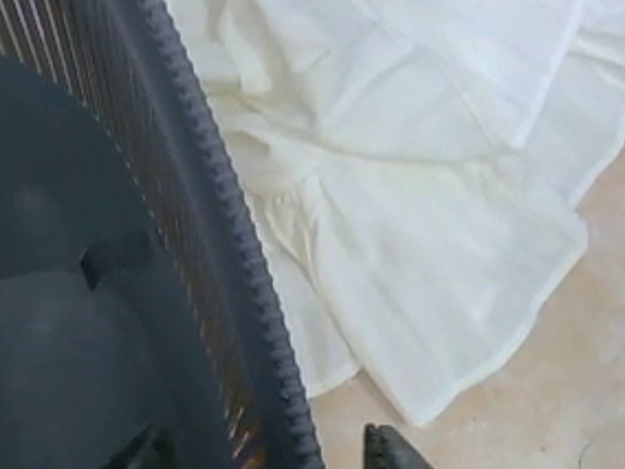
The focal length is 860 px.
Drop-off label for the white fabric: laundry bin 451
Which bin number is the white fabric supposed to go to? Bin 451
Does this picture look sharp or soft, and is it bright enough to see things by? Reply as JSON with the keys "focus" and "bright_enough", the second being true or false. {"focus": "soft", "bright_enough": true}
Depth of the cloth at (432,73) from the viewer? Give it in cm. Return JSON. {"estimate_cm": 46.0}
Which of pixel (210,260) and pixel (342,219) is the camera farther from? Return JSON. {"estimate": "pixel (342,219)"}
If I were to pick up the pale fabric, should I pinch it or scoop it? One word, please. Pinch
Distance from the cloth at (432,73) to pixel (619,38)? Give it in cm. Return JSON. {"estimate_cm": 12.4}
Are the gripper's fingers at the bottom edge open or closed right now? Open, with a gap between them
